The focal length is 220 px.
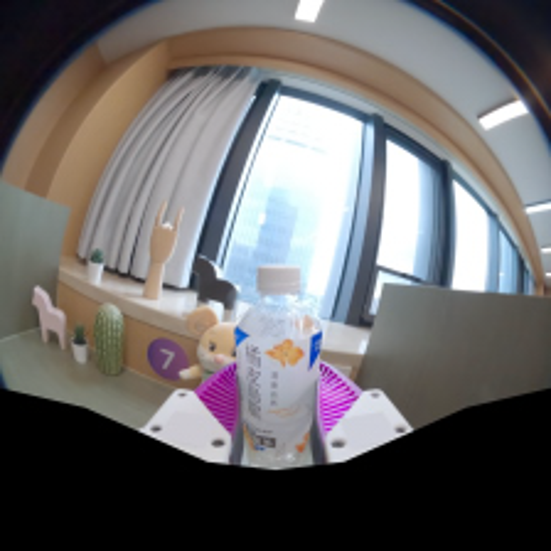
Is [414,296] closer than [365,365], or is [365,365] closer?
[414,296]

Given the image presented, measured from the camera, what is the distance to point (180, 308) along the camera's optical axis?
1.775 feet

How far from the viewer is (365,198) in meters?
1.109

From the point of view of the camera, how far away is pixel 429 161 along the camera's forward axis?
121.1 cm

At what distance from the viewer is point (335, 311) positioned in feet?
3.844

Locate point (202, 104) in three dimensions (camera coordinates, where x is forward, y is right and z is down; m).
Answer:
(0.769, -0.368, -0.855)

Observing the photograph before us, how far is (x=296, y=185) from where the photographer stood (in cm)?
115.0

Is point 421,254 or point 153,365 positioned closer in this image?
point 153,365

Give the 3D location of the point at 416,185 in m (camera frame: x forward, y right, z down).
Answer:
(1.244, 1.049, -0.664)

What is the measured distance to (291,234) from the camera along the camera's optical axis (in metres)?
1.152

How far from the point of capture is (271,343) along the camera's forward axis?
103 mm

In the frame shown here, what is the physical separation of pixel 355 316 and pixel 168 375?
0.916m

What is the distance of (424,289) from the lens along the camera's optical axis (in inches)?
13.81

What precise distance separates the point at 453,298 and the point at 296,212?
0.986 meters

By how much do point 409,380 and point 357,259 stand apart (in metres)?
0.827

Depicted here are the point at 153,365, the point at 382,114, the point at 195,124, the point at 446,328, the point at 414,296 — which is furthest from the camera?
the point at 382,114

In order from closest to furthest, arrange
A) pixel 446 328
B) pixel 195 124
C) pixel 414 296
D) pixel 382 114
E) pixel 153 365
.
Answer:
pixel 446 328 < pixel 414 296 < pixel 153 365 < pixel 195 124 < pixel 382 114

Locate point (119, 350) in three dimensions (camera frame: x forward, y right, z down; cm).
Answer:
(39.1, -38.1, 18.4)

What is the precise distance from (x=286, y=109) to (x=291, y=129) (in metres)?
0.186

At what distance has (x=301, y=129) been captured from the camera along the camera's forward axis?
1141 mm

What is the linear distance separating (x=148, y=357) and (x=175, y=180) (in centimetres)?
68.0

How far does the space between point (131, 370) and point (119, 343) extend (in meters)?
0.120

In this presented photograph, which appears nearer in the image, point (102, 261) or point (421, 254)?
point (102, 261)
